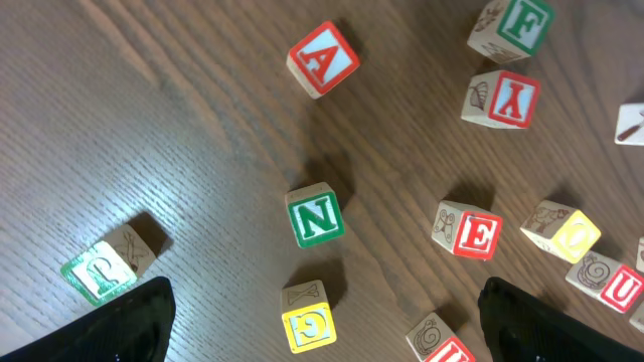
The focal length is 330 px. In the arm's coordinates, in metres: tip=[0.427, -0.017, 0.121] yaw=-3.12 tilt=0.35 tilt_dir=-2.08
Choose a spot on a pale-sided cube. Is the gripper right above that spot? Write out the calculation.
Pale-sided cube: pixel (499, 105)
Where the gripper would land: (292, 212)
Error right in the picture ≈ 0.127 m
Error up in the picture ≈ 0.064 m
Picture right, in the arm's axes = (cos(yaw), sin(yaw)) = (cos(-3.12), sin(-3.12)) = (-1.000, -0.022)
Picture up, in the arm's axes = (-sin(yaw), cos(yaw)) = (0.022, -1.000)
Move = error right × picture right + error up × picture up = 0.127 × (-1.000, -0.022) + 0.064 × (0.022, -1.000) = (-0.126, -0.067) m
Goal = tip + move = (0.427, -0.017) + (-0.126, -0.067) = (0.301, -0.084) m
Distance to move = √((-0.126)² + (-0.067)²) = 0.143 m
Lined up (within 0.02 m)? 0.143 ≥ 0.02, so no
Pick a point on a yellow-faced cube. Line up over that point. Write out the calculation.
Yellow-faced cube: pixel (307, 318)
Where the gripper would land: (292, 212)
Error right in the picture ≈ 0.010 m
Error up in the picture ≈ -0.069 m
Picture right, in the arm's axes = (cos(yaw), sin(yaw)) = (cos(-3.12), sin(-3.12)) = (-1.000, -0.022)
Picture up, in the arm's axes = (-sin(yaw), cos(yaw)) = (0.022, -1.000)
Move = error right × picture right + error up × picture up = 0.010 × (-1.000, -0.022) + (-0.069) × (0.022, -1.000) = (-0.012, 0.069) m
Goal = tip + move = (0.427, -0.017) + (-0.012, 0.069) = (0.415, 0.052) m
Distance to move = √((-0.012)² + 0.069²) = 0.070 m
Lined up before the move (within 0.02 m)? 0.070 ≥ 0.02, so no
